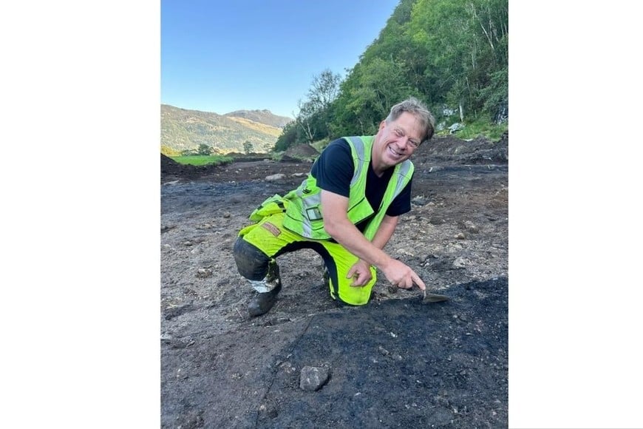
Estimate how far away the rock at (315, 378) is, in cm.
93.6
